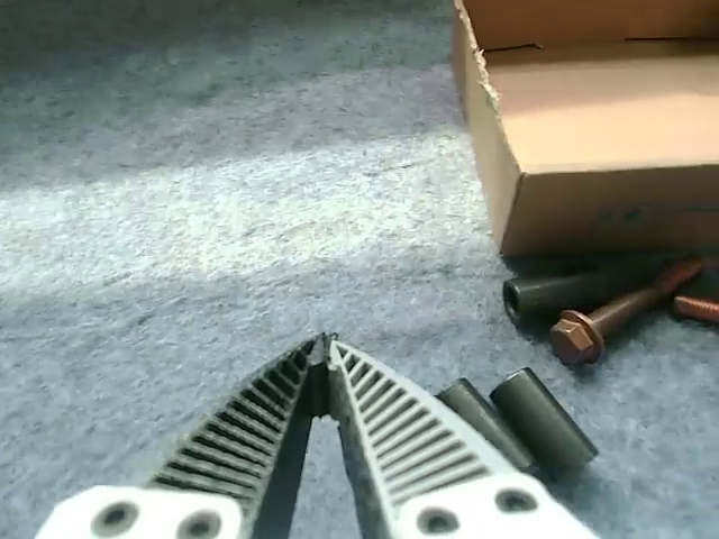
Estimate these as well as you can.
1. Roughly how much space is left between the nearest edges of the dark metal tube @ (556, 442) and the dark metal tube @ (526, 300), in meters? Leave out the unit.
0.02
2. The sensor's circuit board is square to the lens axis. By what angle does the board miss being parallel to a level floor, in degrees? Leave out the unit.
34
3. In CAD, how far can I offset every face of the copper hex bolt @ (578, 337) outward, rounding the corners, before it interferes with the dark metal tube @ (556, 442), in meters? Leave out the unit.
0.02
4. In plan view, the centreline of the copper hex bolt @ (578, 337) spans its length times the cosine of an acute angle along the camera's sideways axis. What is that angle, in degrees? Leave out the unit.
26
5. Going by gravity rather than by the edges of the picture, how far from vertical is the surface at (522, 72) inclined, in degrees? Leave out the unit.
90
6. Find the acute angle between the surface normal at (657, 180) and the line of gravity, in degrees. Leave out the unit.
90
